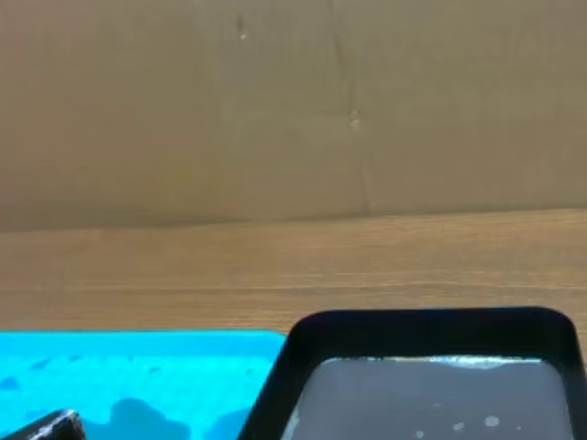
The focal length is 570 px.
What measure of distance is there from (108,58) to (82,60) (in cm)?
3.8

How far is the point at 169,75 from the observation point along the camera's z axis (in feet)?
2.171

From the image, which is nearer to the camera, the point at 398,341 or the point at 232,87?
the point at 398,341

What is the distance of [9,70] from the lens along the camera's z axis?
750 millimetres

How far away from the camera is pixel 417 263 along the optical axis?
53.1cm

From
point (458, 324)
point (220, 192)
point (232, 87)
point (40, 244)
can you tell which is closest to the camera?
point (458, 324)

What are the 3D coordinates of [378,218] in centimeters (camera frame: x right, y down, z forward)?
(10.0, -0.2, 64.7)

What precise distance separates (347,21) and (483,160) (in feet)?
0.659

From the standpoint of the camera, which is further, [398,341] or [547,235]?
[547,235]

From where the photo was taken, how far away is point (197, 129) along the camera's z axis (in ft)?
2.242

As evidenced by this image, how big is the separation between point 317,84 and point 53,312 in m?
0.358

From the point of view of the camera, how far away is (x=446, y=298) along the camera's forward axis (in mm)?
465

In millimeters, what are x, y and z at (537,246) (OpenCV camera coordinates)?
(233, 25, 516)

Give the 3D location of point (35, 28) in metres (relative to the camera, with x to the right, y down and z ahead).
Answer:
(-0.299, -0.224, 0.701)

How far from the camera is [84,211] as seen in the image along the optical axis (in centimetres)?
82.1

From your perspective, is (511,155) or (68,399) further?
(511,155)

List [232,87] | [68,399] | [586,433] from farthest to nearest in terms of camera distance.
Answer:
[232,87] → [68,399] → [586,433]

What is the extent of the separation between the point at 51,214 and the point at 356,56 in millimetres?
520

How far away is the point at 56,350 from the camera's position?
50.9 centimetres

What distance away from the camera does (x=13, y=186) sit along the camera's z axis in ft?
2.818

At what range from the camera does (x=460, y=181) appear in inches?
23.84

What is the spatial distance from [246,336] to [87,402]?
12.5 centimetres

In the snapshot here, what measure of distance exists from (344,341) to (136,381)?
0.537 ft
